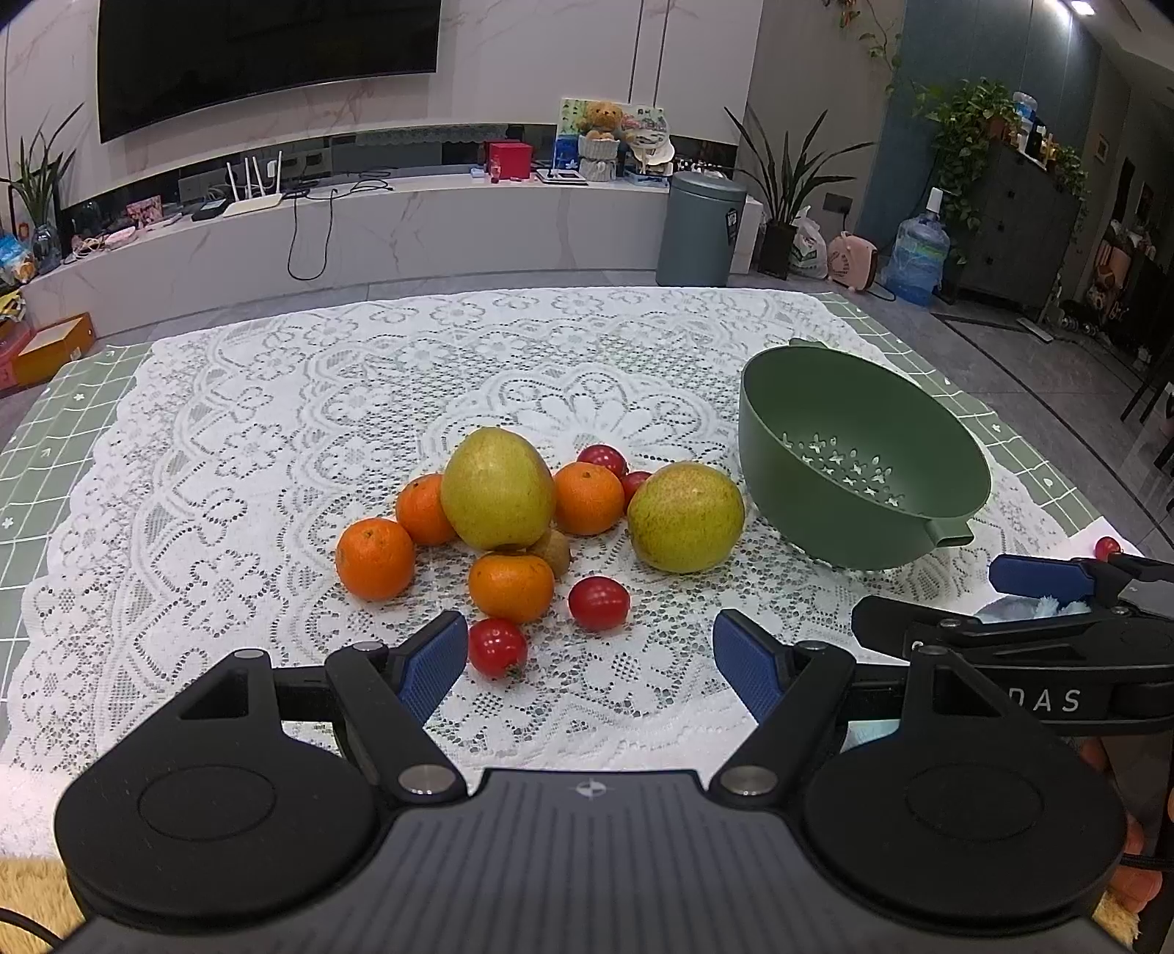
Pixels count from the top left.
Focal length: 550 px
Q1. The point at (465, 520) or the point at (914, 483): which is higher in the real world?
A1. point at (465, 520)

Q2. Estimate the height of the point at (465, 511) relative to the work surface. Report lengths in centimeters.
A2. 5.5

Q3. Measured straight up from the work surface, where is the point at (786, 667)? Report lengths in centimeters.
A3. 16.4

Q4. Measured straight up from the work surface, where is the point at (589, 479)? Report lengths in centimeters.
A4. 3.6

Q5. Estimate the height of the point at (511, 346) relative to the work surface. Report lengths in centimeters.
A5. 0.0

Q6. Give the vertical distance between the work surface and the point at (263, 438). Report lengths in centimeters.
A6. 0.0

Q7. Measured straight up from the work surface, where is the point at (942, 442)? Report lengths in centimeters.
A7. 6.1

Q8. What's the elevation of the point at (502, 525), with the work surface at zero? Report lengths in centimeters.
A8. 5.1

